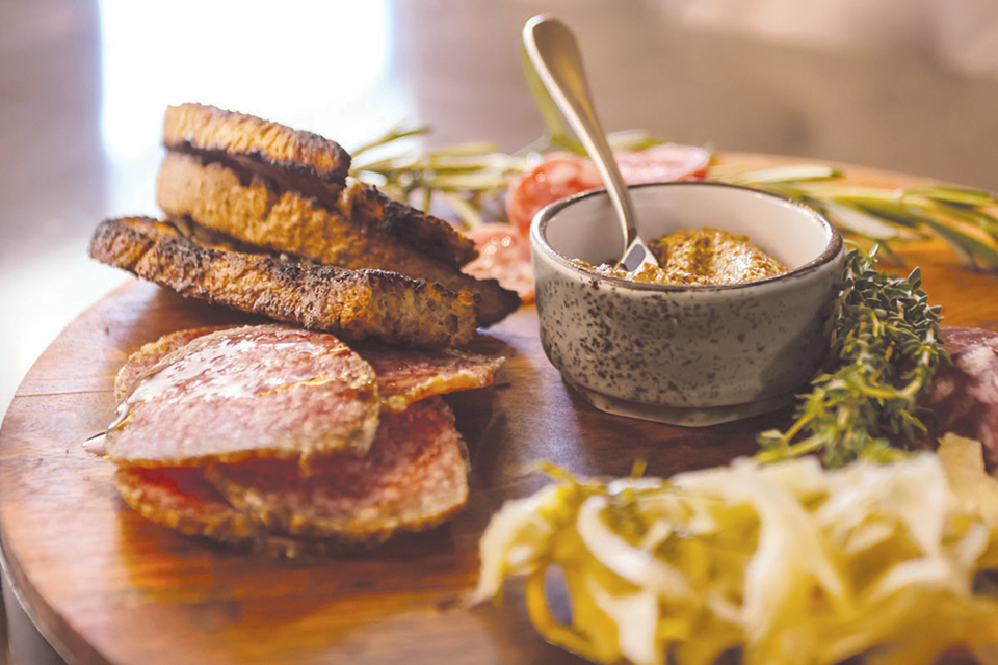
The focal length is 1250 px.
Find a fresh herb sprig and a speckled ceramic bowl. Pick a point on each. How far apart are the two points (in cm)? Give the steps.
Fresh herb sprig: pixel (866, 372), depth ≈ 26.0 cm
Speckled ceramic bowl: pixel (686, 322), depth ≈ 27.8 cm
Gap in the image plane ≈ 3.6 cm
Depth gap = 27.8 − 26.0 = 1.8 cm
Distance = √(gap in the image plane² + depth gap²) = √(3.6² + 1.8²) = 4.0 cm
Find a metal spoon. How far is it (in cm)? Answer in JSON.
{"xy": [583, 118], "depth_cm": 35.8}
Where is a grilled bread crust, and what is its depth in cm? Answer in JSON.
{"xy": [289, 286], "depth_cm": 30.7}
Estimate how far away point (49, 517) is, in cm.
27.0
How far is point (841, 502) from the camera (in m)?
0.222
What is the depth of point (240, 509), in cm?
25.9
